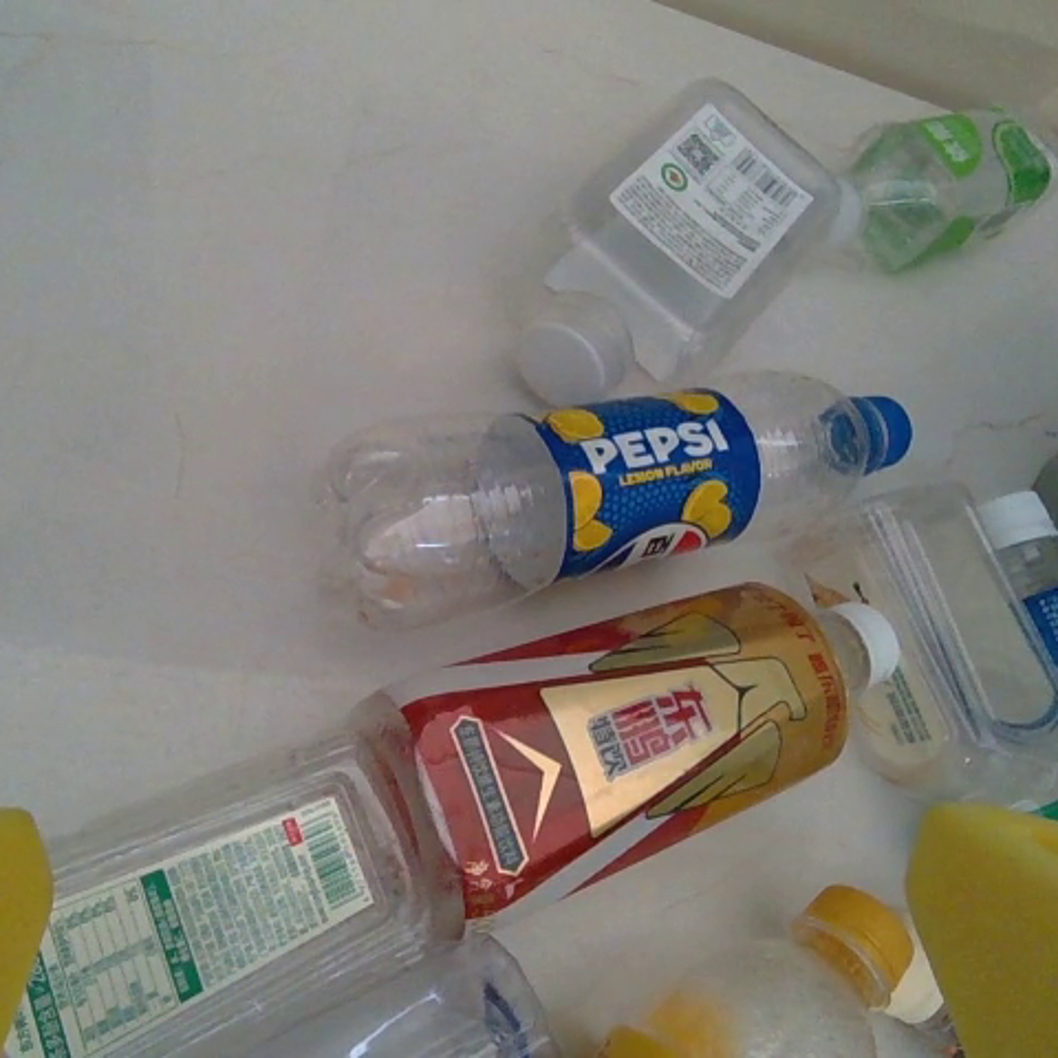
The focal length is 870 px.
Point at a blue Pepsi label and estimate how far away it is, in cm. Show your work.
Pixel: (662, 472)
Edge pixels: (640, 397), (663, 556)
Size in the image = √((663 − 640)² + (556 − 397)²) = 161 px
True size ≈ 5.3 cm
Distance = focal length × true size ÷ size in the image = 870 × 5.3 ÷ 161 = 28.6 cm
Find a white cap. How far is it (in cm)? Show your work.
Pixel: (578, 347)
Edge pixels: (534, 393), (617, 310)
Size in the image = √((617 − 534)² + (393 − 310)²) = 117 px
True size ≈ 4.2 cm
Distance = focal length × true size ÷ size in the image = 870 × 4.2 ÷ 117 = 31.2 cm
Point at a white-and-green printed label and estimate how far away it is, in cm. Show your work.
Pixel: (137, 948)
Edge pixels: (149, 870), (199, 1001)
Size in the image = √((199 − 149)² + (1001 − 870)²) = 140 px
True size ≈ 2.9 cm
Distance = focal length × true size ÷ size in the image = 870 × 2.9 ÷ 140 = 18.0 cm
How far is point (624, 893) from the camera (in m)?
0.277
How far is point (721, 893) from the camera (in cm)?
28.7
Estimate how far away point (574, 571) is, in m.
0.274
